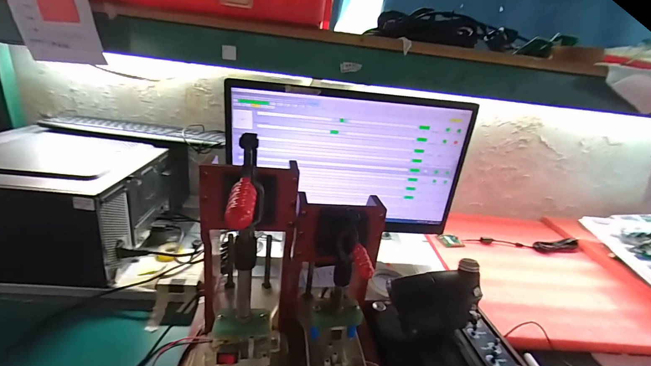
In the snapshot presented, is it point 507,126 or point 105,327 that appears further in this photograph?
point 507,126

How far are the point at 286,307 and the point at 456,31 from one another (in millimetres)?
533

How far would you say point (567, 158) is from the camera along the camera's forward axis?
2.916 feet

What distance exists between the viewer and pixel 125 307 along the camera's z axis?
0.536 meters

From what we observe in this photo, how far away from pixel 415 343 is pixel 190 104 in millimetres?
778

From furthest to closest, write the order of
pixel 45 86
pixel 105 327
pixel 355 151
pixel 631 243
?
1. pixel 45 86
2. pixel 631 243
3. pixel 355 151
4. pixel 105 327

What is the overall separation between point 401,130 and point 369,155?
0.271 ft

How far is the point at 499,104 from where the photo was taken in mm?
869

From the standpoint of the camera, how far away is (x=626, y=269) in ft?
2.324

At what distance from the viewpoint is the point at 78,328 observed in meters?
0.490

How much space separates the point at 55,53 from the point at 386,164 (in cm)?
56.2

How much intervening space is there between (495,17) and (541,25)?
10.4 cm

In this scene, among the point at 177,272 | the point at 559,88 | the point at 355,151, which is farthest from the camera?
the point at 355,151

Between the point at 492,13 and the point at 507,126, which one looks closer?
the point at 492,13

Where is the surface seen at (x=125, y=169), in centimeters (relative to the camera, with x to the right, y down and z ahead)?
(-37.0, -2.5, 57.9)

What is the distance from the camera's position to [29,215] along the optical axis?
1.779 feet

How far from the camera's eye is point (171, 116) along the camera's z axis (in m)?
0.870

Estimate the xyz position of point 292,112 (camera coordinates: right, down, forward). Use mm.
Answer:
(-64, -136, 604)

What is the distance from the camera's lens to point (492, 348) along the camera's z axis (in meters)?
0.454

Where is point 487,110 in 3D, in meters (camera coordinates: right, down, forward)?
(0.465, -0.207, 0.887)

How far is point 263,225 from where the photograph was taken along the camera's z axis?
0.361m

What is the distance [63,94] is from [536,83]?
1.078 m
